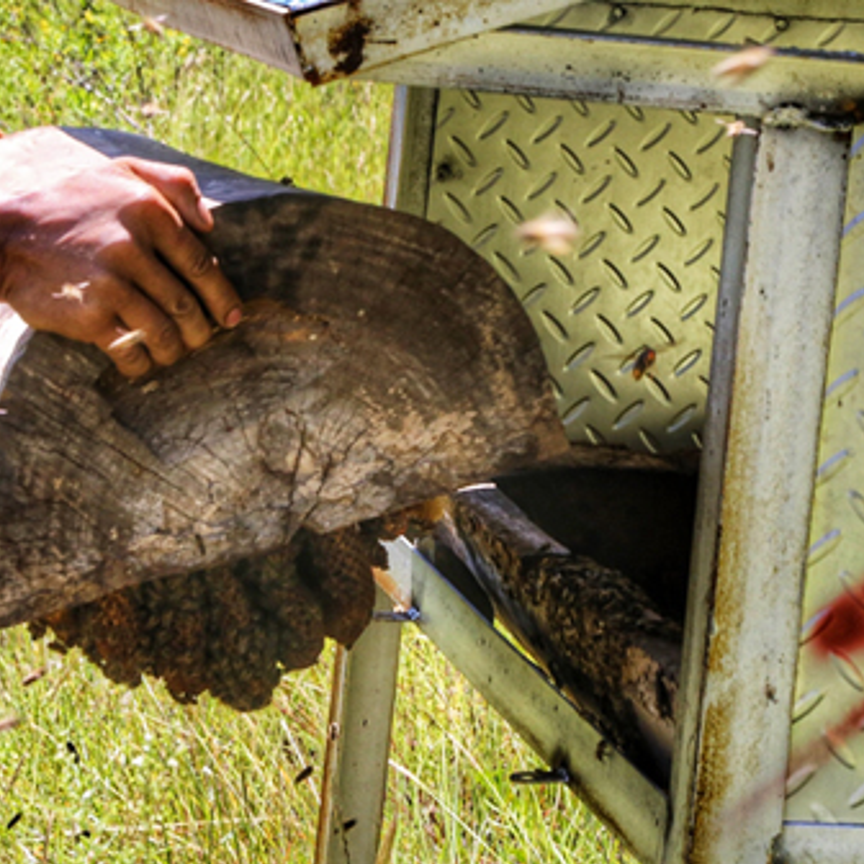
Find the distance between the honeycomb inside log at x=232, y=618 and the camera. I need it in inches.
Approx. 51.4 inches
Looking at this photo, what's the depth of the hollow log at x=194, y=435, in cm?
Approx. 120.9 centimeters
